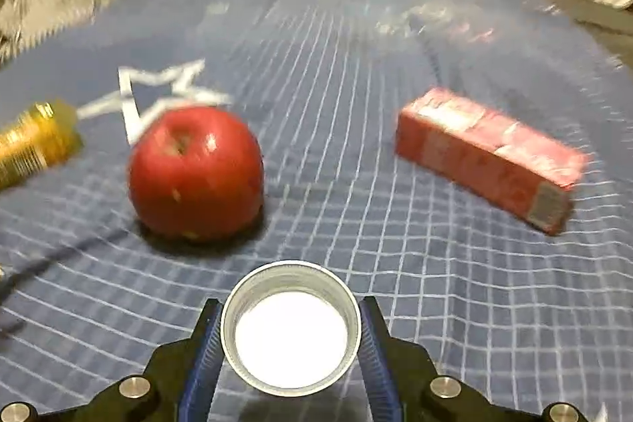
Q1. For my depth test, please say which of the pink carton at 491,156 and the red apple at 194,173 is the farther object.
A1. The pink carton

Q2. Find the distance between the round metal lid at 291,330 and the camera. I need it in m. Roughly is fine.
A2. 0.10 meters

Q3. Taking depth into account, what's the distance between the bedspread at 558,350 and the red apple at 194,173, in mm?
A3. 171 millimeters

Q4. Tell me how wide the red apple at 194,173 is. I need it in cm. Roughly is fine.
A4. 6 centimeters

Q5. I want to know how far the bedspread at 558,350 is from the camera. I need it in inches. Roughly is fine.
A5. 6 inches

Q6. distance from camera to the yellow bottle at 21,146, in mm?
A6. 232 millimeters

